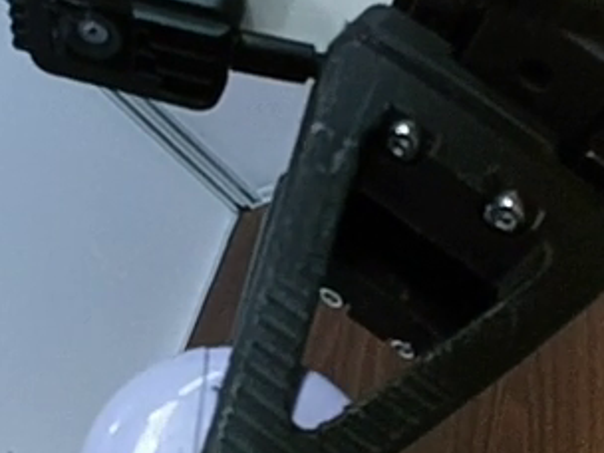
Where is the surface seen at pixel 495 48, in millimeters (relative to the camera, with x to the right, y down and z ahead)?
(34, -31, 111)

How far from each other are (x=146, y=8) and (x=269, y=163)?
0.77m

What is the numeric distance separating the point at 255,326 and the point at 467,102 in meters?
0.05

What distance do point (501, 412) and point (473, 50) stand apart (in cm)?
38.0

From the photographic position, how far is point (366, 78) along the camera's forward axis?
11.0cm

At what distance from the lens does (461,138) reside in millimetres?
109

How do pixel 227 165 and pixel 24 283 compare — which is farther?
pixel 227 165

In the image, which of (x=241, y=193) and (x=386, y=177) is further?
(x=241, y=193)

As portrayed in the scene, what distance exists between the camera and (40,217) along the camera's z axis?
0.72 meters

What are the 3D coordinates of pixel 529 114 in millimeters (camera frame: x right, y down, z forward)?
(41, -19, 113)

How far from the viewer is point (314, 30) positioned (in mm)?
148

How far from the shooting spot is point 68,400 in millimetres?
679

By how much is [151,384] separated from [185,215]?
2.610ft

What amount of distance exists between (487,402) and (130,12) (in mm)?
398

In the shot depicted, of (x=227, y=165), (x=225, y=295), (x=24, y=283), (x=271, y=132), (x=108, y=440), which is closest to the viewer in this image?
(x=108, y=440)

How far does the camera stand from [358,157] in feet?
0.36

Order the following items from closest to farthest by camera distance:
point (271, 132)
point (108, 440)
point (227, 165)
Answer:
point (108, 440), point (271, 132), point (227, 165)

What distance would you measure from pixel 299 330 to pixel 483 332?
29 millimetres

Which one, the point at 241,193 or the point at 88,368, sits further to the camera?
the point at 241,193

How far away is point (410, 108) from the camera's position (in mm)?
110

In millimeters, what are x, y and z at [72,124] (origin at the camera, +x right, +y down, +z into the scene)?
(-284, -125, 788)

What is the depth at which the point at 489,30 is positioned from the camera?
0.11 metres

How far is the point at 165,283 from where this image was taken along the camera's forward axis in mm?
827
